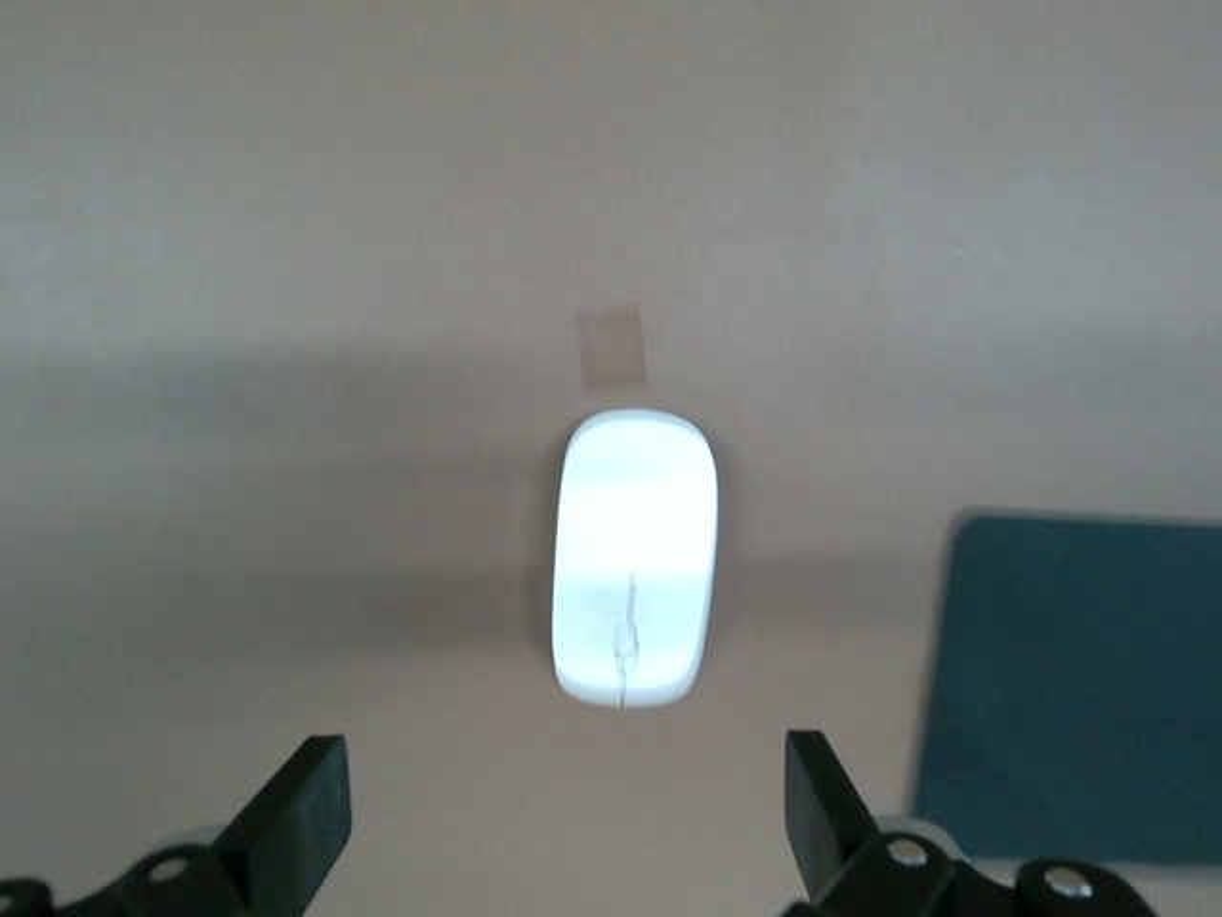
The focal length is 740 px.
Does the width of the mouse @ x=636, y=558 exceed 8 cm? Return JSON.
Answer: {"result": false}
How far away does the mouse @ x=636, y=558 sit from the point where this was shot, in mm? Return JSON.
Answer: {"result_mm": 282}
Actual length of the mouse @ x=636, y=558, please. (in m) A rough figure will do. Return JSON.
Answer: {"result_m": 0.12}
